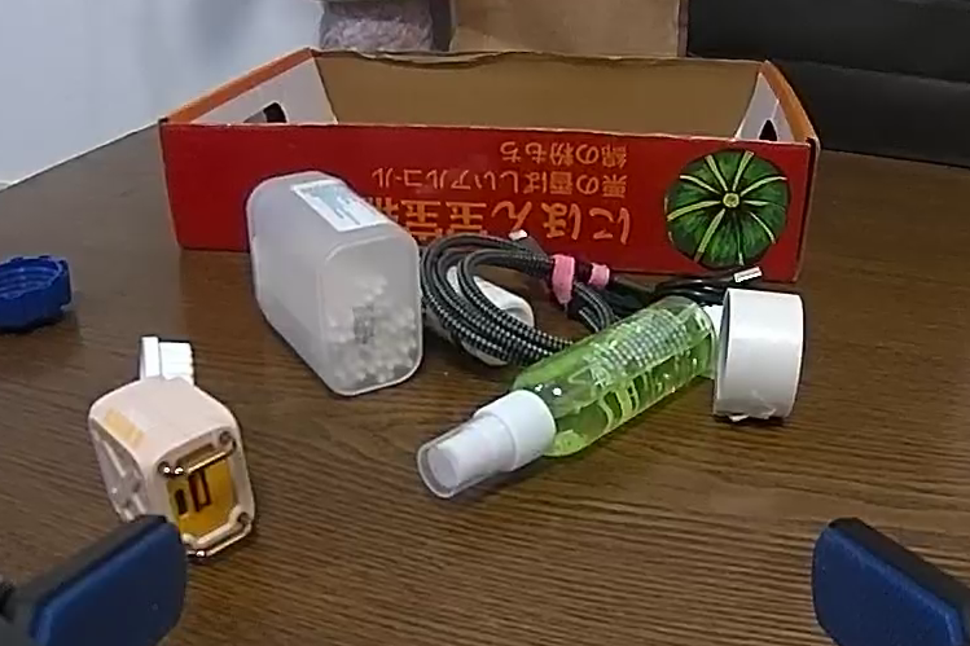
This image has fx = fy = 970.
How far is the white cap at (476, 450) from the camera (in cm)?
30.3
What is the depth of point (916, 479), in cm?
31.1
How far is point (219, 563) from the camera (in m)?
0.273
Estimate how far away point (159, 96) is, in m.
1.058
